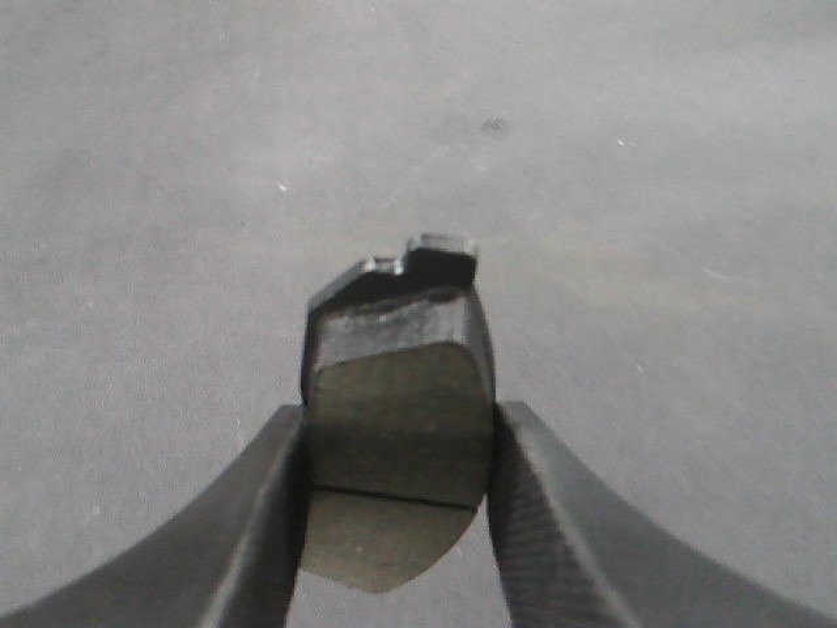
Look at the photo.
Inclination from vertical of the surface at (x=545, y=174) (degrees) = 90 degrees
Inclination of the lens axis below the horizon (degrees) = 51 degrees
